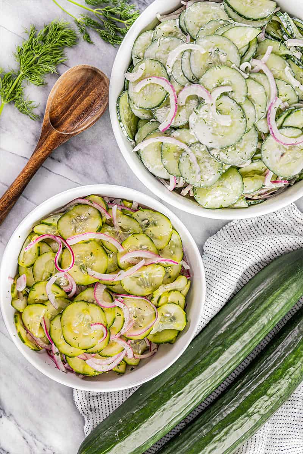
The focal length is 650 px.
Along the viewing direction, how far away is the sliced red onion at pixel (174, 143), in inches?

Approximately 21.9 inches.

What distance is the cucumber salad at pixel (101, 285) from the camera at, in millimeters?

Approximately 597 millimeters.

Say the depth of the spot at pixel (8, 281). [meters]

Approximately 0.613 meters.

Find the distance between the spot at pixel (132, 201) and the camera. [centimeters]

Approximately 63.3 centimeters.

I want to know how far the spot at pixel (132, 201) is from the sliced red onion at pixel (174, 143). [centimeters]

Approximately 9.7 centimeters.

